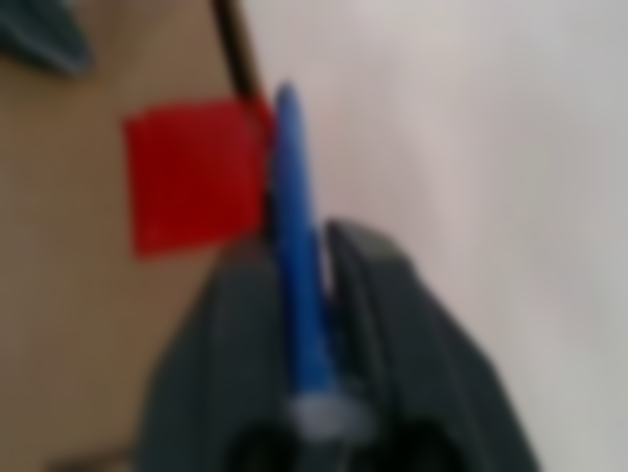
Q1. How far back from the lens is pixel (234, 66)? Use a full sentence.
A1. The camera is separated from pixel (234, 66) by 7.0 inches.

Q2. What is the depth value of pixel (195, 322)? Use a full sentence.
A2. The z-distance from the camera to pixel (195, 322) is 2.6 inches.

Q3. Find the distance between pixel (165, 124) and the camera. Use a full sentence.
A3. The camera sees pixel (165, 124) at a depth of 6.4 inches.

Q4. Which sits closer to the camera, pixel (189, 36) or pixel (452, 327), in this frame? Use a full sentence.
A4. From the camera's viewpoint, the closer of pixel (189, 36) and pixel (452, 327) is pixel (452, 327).

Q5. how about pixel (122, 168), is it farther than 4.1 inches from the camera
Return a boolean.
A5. True

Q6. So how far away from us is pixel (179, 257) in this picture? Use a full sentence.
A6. Pixel (179, 257) sits 5.7 inches from the camera.

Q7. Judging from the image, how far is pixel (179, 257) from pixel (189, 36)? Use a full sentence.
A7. A straight line from pixel (179, 257) to pixel (189, 36) would be 3.0 inches long.

